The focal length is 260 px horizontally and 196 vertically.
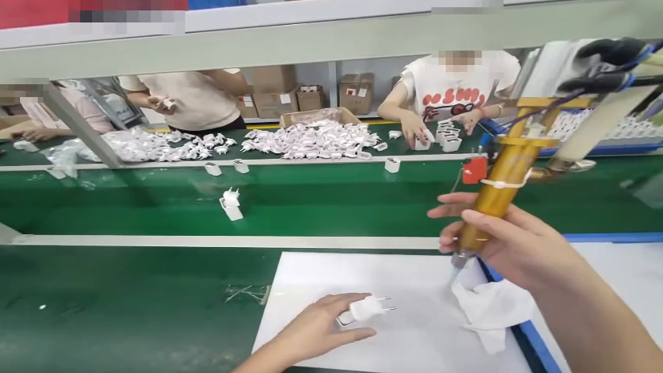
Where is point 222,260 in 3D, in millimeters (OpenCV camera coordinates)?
(-219, 198, 488)

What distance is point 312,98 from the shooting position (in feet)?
9.833

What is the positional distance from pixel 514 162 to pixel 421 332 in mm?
313

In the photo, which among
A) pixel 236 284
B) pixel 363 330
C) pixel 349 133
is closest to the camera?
pixel 363 330

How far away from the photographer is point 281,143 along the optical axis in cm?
96.4

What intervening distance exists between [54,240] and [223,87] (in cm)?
84.3

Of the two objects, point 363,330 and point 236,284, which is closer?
point 363,330

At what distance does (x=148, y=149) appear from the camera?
96.4 centimetres

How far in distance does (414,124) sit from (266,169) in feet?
1.676

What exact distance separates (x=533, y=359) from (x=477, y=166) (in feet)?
1.163

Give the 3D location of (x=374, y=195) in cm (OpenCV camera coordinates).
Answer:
(12.3, 3.9, 76.9)

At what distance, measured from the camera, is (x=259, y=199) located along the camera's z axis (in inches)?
30.99

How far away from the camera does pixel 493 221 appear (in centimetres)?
21.5

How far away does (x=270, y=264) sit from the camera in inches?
18.56

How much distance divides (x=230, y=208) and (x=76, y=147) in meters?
0.766

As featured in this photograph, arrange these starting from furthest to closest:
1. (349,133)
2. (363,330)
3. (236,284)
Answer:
1. (349,133)
2. (236,284)
3. (363,330)

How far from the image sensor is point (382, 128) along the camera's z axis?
1.065 m

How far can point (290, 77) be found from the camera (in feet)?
9.898

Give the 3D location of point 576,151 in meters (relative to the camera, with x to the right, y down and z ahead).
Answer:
(0.170, -0.030, 0.199)

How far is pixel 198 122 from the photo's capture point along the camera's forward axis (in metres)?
1.138

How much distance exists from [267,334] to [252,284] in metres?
0.121

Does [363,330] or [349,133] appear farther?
[349,133]
